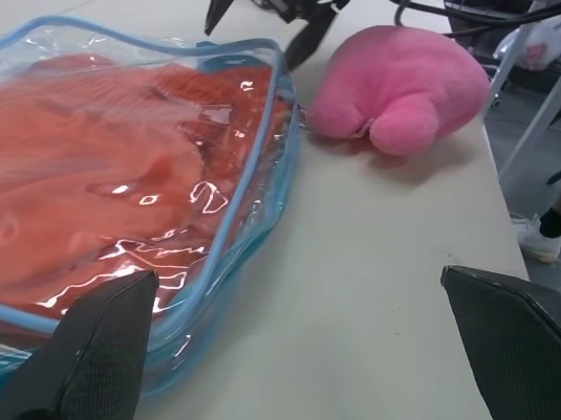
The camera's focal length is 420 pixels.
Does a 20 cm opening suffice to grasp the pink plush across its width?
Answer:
yes
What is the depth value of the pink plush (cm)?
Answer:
24.4 cm from the camera.
